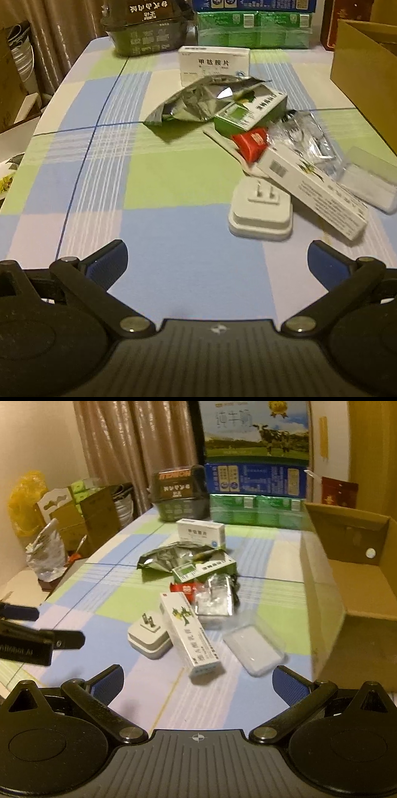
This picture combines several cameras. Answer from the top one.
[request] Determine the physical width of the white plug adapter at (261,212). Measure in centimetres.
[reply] approx. 6.1 centimetres
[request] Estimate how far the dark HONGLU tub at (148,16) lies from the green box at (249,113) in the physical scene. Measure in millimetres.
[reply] approx. 336 millimetres
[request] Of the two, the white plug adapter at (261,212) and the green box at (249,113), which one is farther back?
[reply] the green box
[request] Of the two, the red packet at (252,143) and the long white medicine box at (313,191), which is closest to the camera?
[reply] the long white medicine box
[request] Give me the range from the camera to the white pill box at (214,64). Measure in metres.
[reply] approx. 0.456 metres
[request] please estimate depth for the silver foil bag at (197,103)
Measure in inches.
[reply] approx. 15.0 inches
